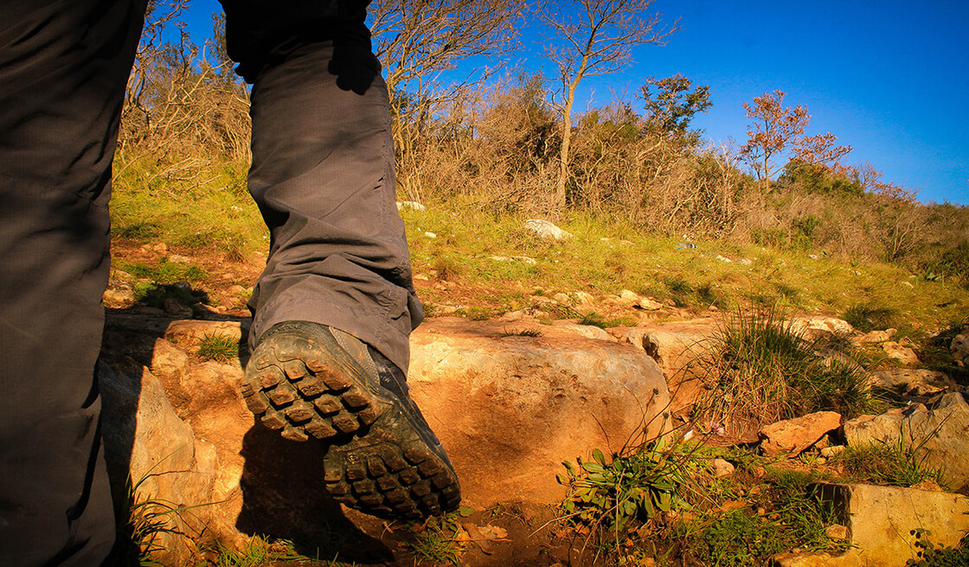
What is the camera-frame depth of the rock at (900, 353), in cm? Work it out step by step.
Edge pixels: (882, 346), (919, 362)
Physical size across the view ≈ 32.5 cm
Size in pixels = √((919 − 882)² + (362 − 346)²) = 40 px
Focal length ≈ 490 px
Depth = focal length × physical size ÷ size in pixels = 490 × 32.5 ÷ 40 = 398.1 cm
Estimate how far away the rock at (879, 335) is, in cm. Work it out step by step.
Edge pixels: (856, 338), (895, 333)
Physical size across the view ≈ 33.8 cm
Size in pixels = √((895 − 856)² + (338 − 333)²) = 39 px
Depth = focal length × physical size ÷ size in pixels = 490 × 33.8 ÷ 39 = 424.7 cm
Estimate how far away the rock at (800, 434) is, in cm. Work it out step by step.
Edge pixels: (760, 444), (840, 425)
Physical size across the view ≈ 37.6 cm
Size in pixels = √((840 − 760)² + (444 − 425)²) = 82 px
Depth = focal length × physical size ÷ size in pixels = 490 × 37.6 ÷ 82 = 224.7 cm
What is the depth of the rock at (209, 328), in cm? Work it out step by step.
Edge pixels: (164, 333), (248, 333)
Physical size across the view ≈ 32.1 cm
Size in pixels = 248 − 164 = 84 px
Depth = focal length × physical size ÷ size in pixels = 490 × 32.1 ÷ 84 = 187.2 cm
